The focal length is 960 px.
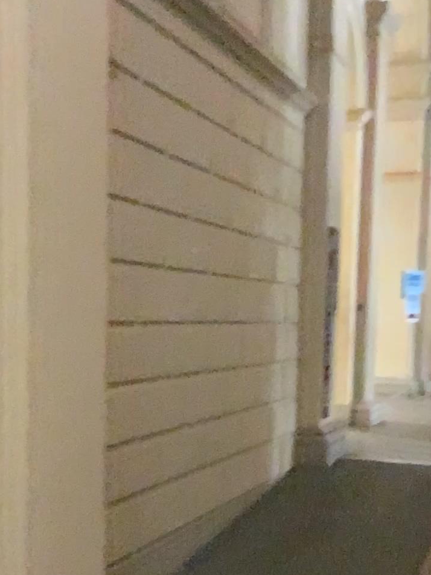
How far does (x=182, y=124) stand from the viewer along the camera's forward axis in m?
5.03

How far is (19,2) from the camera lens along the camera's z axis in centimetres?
295

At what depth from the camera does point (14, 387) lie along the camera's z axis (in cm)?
295

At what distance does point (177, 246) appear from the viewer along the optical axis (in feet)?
16.2

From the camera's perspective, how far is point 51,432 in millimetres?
3114

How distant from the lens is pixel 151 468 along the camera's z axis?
4640 mm

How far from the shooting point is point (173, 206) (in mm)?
4883
